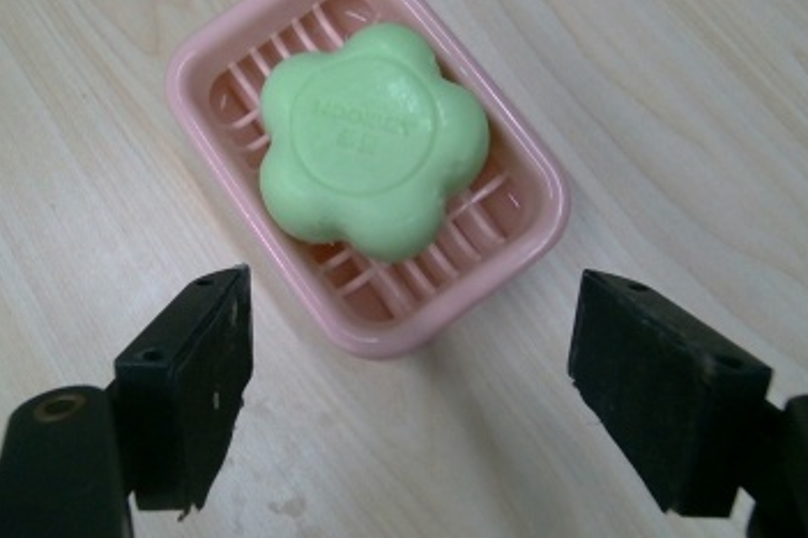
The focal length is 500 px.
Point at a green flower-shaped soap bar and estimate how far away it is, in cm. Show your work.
Location: (378, 129)
Endpoints: (371, 255), (378, 26)
Size in the image = √((378 - 371)² + (255 - 26)²) = 229 px
Real size ≈ 6.3 cm
Distance = focal length · real size / size in the image = 500 · 6.3 / 229 = 13.8 cm
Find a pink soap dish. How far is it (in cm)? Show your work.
Location: (383, 304)
Endpoints: (254, 230), (475, 64)
Size in the image = √((475 - 254)² + (230 - 64)²) = 276 px
Real size ≈ 8.4 cm
Distance = focal length · real size / size in the image = 500 · 8.4 / 276 = 15.2 cm
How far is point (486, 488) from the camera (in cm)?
16.6
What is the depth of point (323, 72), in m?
0.134
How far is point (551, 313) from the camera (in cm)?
17.2
